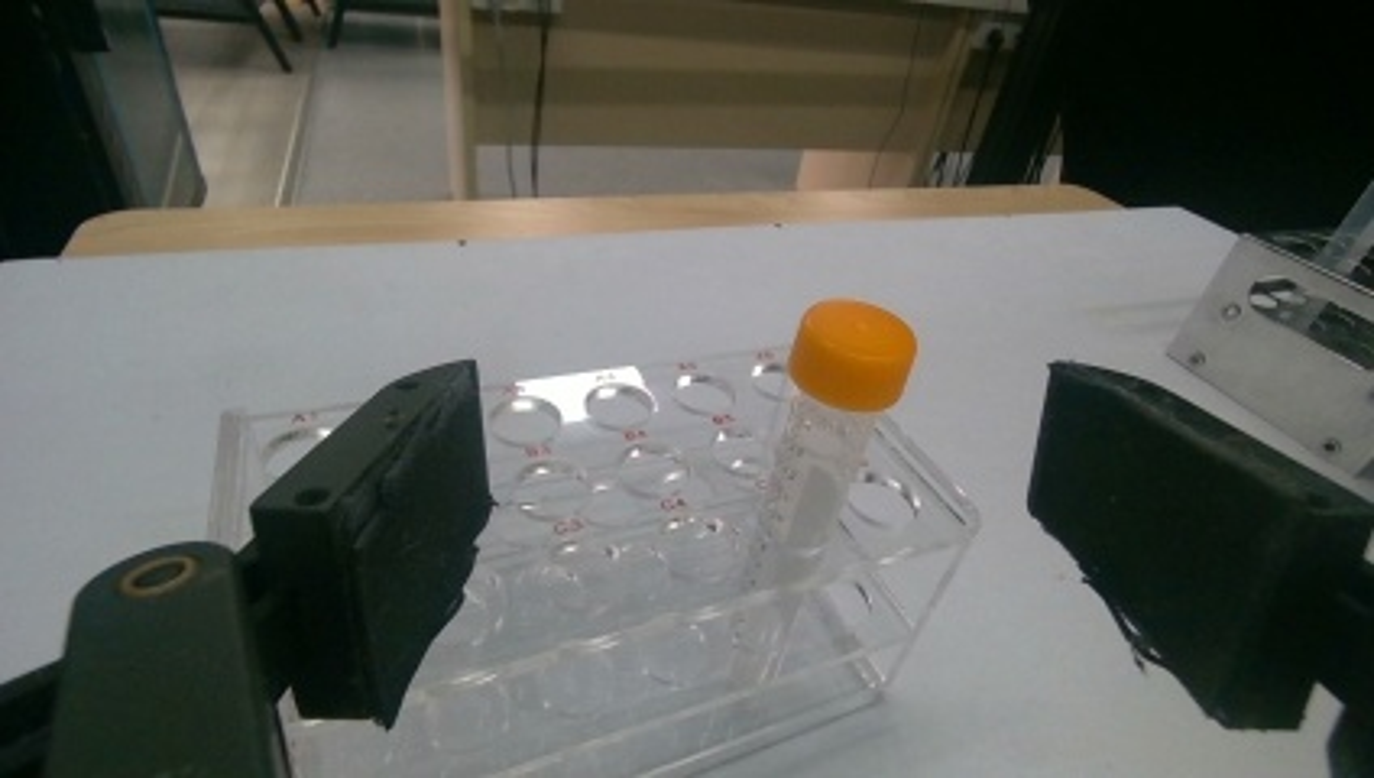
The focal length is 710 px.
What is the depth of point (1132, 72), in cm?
126.4
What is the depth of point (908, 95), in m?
1.69
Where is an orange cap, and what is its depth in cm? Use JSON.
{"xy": [850, 361], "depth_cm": 11.9}
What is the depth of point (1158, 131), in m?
1.23
